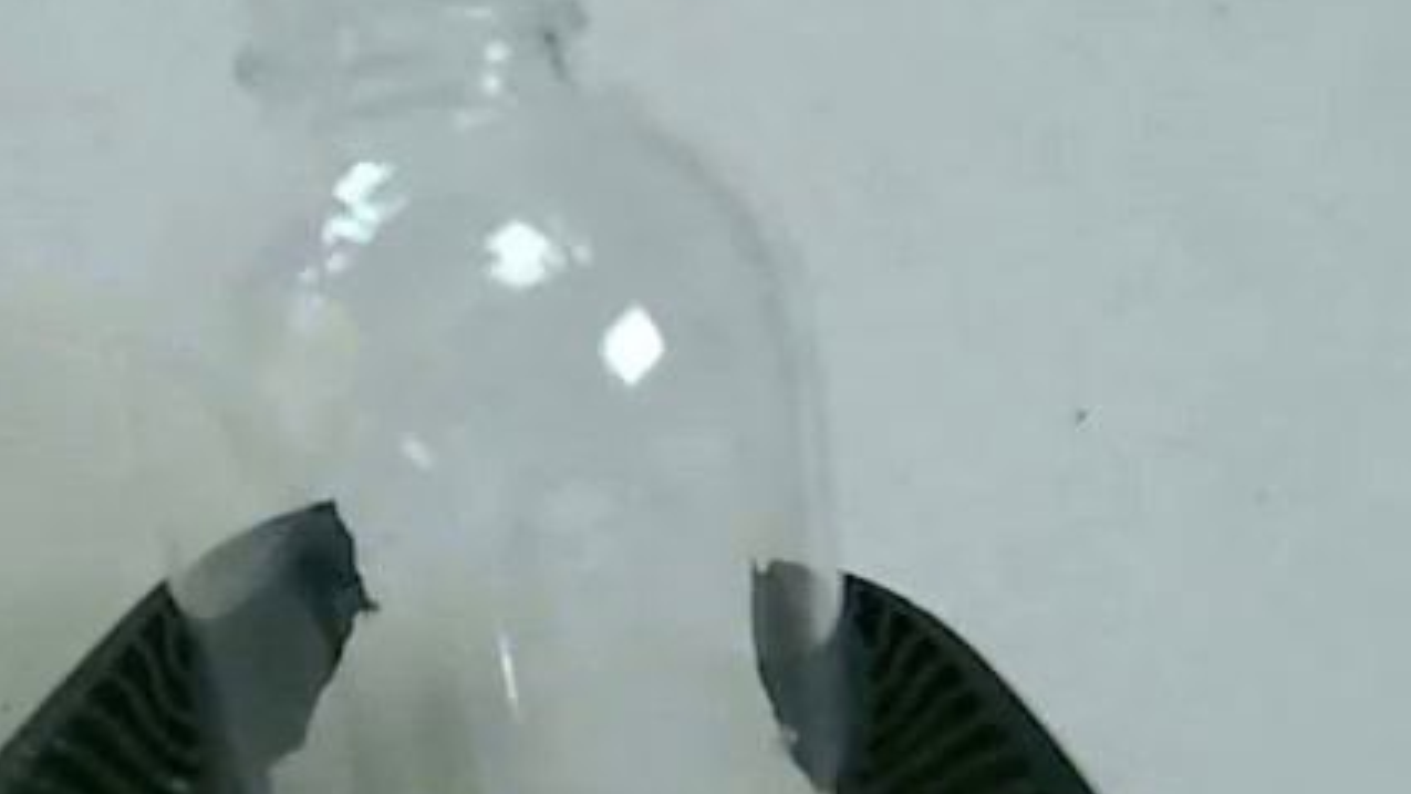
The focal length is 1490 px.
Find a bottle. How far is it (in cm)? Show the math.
Pixel: (509, 337)
Endpoints: (171, 526), (818, 457)
Size in pixels = sqrt((818 - 171)^2 + (526 - 457)^2) = 651 px
True size ≈ 6.7 cm
Distance = focal length * true size / size in pixels = 1490 * 6.7 / 651 = 15.3 cm
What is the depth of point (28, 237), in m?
0.143
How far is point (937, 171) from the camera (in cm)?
18.1
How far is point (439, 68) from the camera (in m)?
0.153
